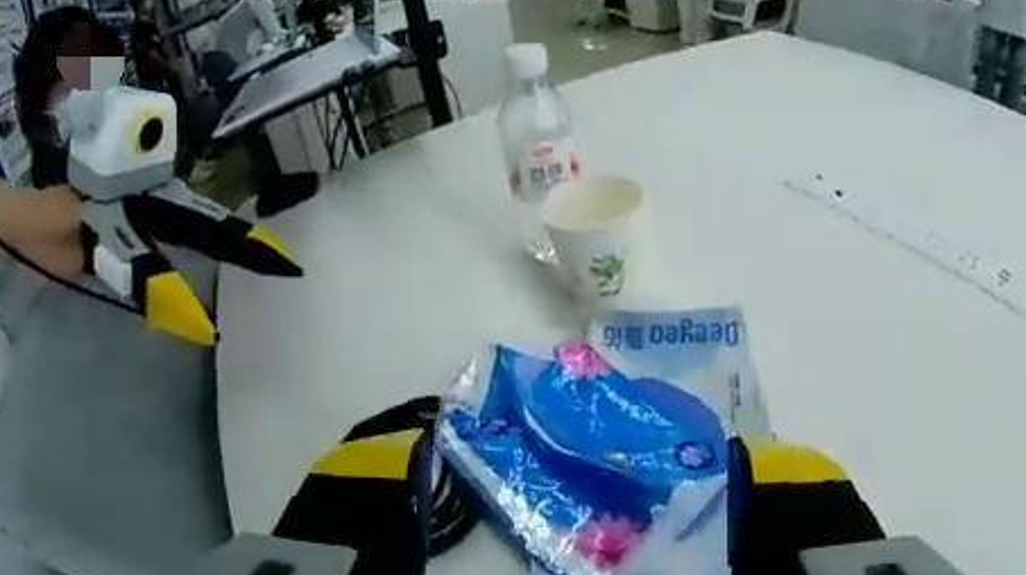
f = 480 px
How broad is the paper cup? A rough figure will do.
6 cm
Roughly how long would you say the paper cup is? A rough figure will do.
9 cm
